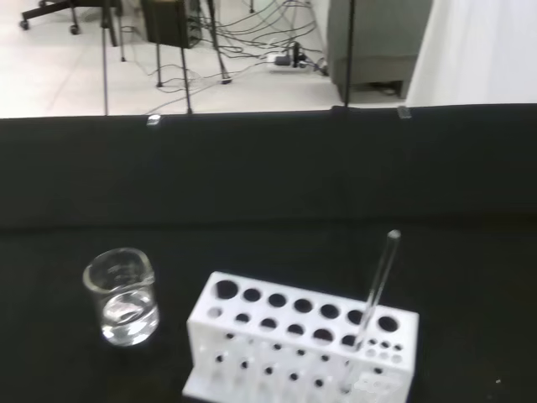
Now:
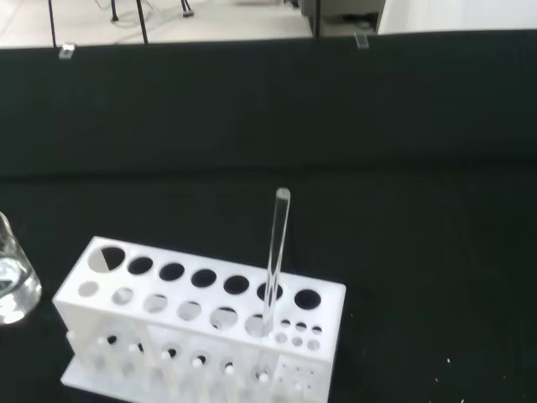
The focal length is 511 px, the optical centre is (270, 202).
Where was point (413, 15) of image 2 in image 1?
[440, 88]
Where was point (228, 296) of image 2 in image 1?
[325, 320]
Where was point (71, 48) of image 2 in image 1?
[156, 117]
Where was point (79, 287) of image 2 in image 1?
[207, 311]
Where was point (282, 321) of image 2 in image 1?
[369, 341]
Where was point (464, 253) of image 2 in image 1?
[508, 294]
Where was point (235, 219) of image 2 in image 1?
[310, 263]
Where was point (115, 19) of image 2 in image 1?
[160, 85]
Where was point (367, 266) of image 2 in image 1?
[425, 304]
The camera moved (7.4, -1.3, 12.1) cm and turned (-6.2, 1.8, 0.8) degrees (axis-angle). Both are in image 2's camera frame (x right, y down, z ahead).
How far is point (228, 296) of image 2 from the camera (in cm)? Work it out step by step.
In image 1: (325, 320)
Lens distortion: small
Without the rotation = (325, 320) rotated by (6.2, -1.8, -0.8) degrees = (309, 262)
Shift in x = 309 - 228 = 81 px
Pixels from centre = 309 - 270 = 39 px
Depth = (focal length * move right - pixels from centre * move ahead) / shift = (511 * 7.4 - 39 * 12.1) / 81 = (3781.4 - 471.9) / 81 = 3309.5 / 81 = 40.9 cm
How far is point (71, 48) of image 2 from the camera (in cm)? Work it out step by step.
In image 1: (156, 117)
Lens distortion: small
Without the rotation = (156, 117) rotated by (6.2, -1.8, -0.8) degrees = (134, 60)
Shift in x = 134 - 71 = 63 px
Pixels from centre = 134 - 270 = -136 px
Depth = (focal length * move right - pixels from centre * move ahead) / shift = (511 * 7.4 - (-136) * 12.1) / 63 = (3781.4 - (-1645.6)) / 63 = 5427 / 63 = 86.1 cm
